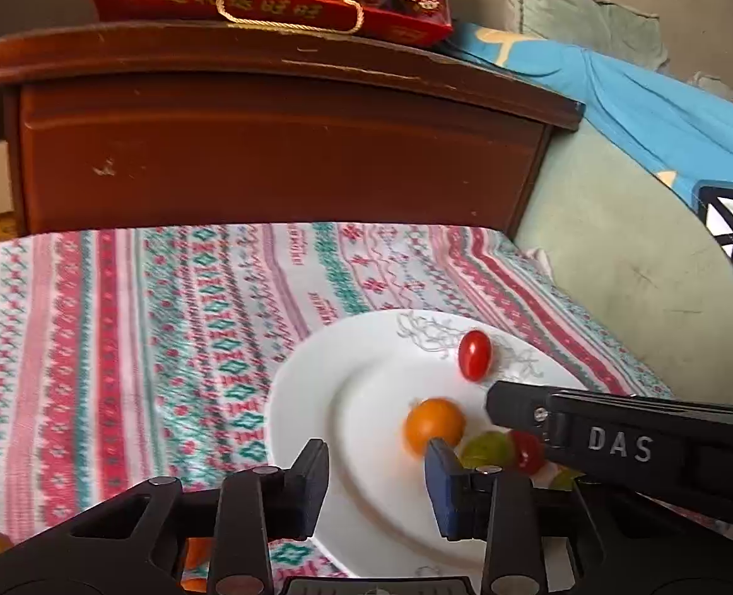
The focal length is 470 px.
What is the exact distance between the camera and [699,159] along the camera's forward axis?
289 mm

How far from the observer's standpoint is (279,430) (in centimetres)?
20.3

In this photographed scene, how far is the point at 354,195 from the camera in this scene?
1.212 ft

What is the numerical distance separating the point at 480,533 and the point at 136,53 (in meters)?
0.293

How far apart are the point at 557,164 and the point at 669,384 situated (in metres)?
0.236

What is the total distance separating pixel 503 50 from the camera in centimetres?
48.0

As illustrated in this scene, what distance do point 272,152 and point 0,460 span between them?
0.259 meters

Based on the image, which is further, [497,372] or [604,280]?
[604,280]

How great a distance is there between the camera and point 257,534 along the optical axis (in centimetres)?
7.4

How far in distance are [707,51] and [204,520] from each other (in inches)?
53.64

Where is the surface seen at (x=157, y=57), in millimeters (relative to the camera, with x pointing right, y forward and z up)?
(-126, 238, 147)

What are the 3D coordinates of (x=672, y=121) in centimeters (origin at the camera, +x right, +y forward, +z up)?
(24.6, 30.6, 14.9)

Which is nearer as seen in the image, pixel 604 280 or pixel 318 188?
pixel 318 188

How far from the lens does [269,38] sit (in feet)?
0.853

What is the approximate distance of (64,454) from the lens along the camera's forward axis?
175mm

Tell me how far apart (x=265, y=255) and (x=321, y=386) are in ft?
0.448

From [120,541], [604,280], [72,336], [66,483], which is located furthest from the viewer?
[604,280]

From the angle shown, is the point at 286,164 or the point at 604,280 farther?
the point at 604,280

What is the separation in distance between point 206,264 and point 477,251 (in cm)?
24.2

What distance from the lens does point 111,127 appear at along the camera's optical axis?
0.261m

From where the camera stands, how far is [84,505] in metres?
0.160

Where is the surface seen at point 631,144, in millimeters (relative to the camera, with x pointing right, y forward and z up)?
(226, 345, 137)

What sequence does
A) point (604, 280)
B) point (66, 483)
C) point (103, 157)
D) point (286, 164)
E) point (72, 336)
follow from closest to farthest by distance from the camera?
point (66, 483)
point (72, 336)
point (103, 157)
point (286, 164)
point (604, 280)
